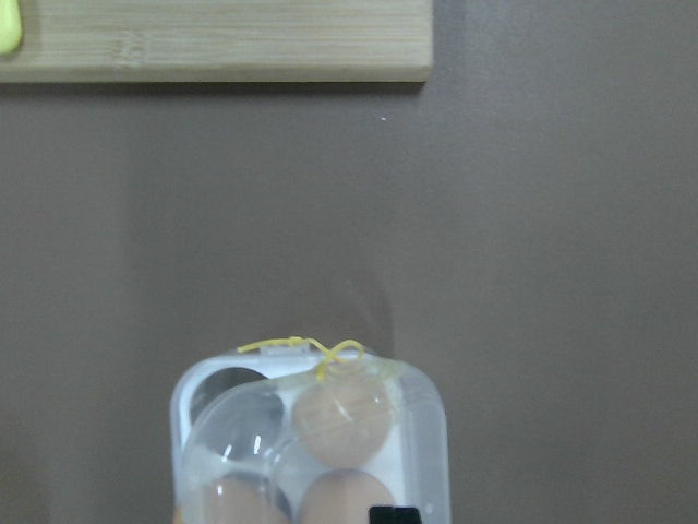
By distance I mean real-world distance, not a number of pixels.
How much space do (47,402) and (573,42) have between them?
0.326 metres

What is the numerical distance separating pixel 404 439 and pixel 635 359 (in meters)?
0.129

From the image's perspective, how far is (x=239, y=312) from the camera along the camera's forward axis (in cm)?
25.8

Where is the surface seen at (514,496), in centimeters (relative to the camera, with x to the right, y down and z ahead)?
(8.3, 12.0, 25.7)

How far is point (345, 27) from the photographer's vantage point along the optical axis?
0.240 meters

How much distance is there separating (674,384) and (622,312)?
0.149 feet

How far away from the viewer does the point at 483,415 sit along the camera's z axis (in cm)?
25.7

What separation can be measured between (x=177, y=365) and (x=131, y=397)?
0.029 metres

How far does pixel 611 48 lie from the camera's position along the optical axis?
256mm

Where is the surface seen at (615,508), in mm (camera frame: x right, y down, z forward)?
(135, 126, 256)

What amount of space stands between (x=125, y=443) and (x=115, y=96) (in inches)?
7.00

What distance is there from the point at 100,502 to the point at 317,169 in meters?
0.204

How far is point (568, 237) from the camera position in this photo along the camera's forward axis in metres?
0.257

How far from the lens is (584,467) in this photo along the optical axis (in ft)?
0.841

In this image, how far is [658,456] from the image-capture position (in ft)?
0.839

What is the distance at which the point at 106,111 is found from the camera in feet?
0.848

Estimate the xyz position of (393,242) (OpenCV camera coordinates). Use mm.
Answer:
(22, -9, 257)

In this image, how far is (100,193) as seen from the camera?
0.259 meters
